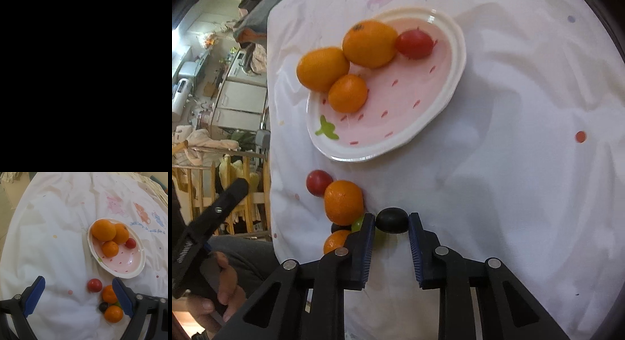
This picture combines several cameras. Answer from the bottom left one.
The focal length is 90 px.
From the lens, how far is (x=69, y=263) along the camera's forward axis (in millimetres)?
198

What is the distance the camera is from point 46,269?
0.176 metres

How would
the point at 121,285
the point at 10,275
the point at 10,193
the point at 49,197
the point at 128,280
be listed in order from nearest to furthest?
the point at 121,285 < the point at 10,275 < the point at 128,280 < the point at 49,197 < the point at 10,193

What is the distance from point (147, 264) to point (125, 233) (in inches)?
5.30

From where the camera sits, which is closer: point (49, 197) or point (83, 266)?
point (83, 266)

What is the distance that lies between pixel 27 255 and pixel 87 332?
21.5 centimetres

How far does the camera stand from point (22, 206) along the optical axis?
0.752ft

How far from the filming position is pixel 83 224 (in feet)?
0.836

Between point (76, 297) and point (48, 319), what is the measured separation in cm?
7.5

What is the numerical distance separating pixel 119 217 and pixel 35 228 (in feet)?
0.973

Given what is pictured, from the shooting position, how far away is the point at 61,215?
9.44 inches

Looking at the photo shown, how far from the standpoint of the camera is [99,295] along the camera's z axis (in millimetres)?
199

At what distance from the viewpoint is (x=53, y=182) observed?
0.888ft

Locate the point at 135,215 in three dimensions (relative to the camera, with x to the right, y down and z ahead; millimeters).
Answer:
(230, -176, 335)

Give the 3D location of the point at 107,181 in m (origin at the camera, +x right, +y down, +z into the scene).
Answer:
(0.148, -0.433, 0.408)

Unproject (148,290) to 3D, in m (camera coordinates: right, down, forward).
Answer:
(0.196, 0.104, 0.219)

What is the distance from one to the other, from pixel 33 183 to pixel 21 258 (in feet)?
0.976

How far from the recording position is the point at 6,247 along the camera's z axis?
0.643 feet

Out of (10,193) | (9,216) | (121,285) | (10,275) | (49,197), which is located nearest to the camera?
(121,285)

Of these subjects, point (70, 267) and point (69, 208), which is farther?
point (69, 208)

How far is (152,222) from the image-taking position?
0.362 m

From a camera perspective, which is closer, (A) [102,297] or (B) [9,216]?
(A) [102,297]

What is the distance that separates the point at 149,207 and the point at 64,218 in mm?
542
